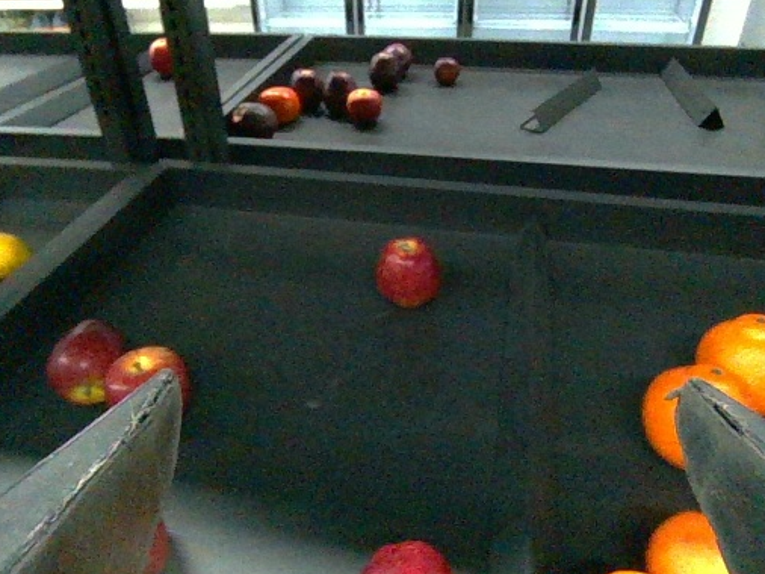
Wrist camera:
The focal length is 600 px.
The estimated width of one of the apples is 3.2 inches.
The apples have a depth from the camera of 28.8 inches.
